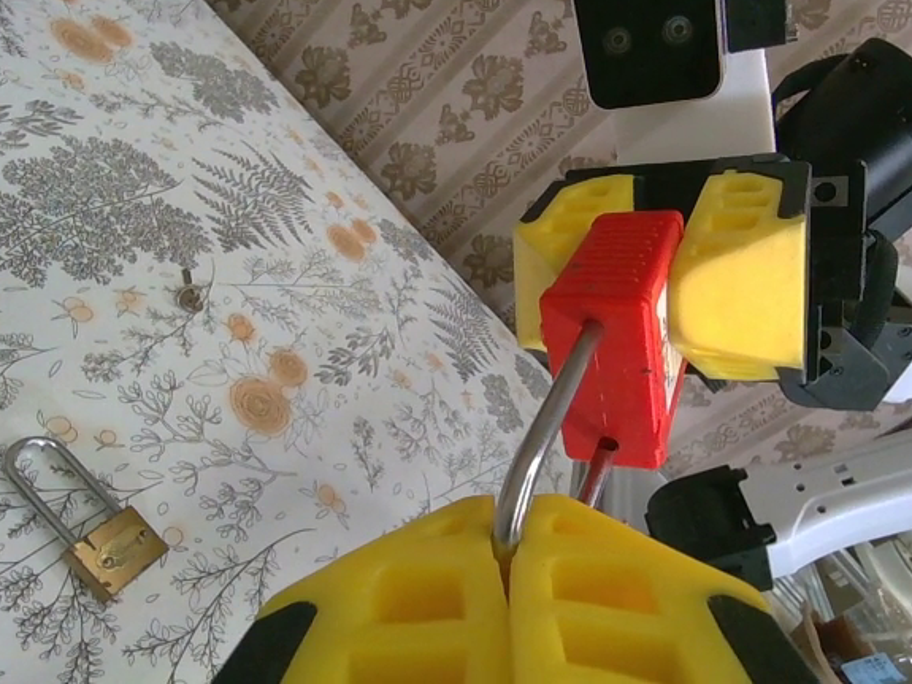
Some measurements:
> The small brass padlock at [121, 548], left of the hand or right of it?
left
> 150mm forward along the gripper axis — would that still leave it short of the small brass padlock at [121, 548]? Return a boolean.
false
